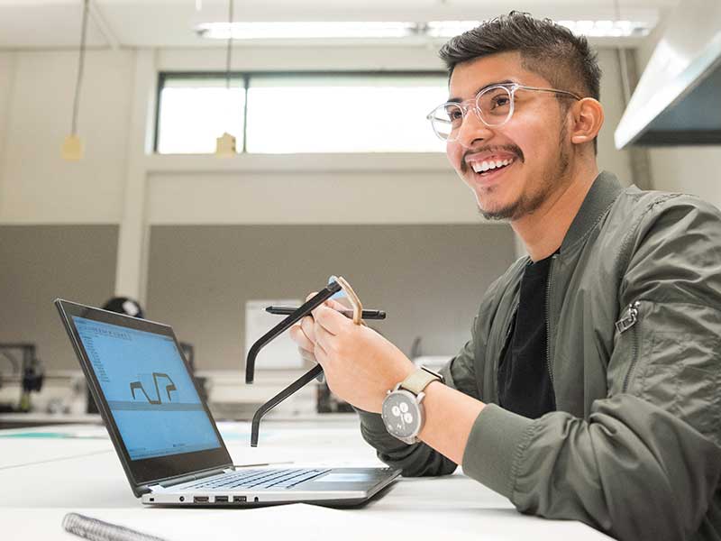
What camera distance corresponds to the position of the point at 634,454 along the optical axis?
2.30 ft

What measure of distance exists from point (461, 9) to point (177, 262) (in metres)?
2.68

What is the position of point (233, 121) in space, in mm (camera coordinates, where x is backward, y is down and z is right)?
(-5236, -1183, -1006)

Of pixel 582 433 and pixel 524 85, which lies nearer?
pixel 582 433

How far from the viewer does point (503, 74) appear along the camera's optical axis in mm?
1163

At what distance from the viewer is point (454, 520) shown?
675mm

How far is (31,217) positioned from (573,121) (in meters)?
4.76

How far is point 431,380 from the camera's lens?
0.83m

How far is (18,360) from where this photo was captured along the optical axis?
4.62m

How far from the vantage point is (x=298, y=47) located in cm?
532

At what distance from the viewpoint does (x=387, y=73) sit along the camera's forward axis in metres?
5.43

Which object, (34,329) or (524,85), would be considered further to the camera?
(34,329)

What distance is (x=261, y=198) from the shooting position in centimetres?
509

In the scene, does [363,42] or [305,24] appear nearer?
[305,24]

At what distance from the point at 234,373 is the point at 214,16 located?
8.08ft

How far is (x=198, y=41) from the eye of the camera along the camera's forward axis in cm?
516

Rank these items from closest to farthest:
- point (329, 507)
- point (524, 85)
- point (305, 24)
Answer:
point (329, 507)
point (524, 85)
point (305, 24)

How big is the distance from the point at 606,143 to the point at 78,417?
14.0ft

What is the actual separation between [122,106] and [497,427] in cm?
509

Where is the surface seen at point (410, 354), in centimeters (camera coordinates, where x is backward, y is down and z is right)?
(-470, 59, 34)

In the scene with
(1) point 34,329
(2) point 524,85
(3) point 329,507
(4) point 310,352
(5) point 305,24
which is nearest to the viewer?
(3) point 329,507

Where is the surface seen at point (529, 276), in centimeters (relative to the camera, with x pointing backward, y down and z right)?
(-125, 1, 31)

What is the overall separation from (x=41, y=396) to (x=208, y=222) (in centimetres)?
176
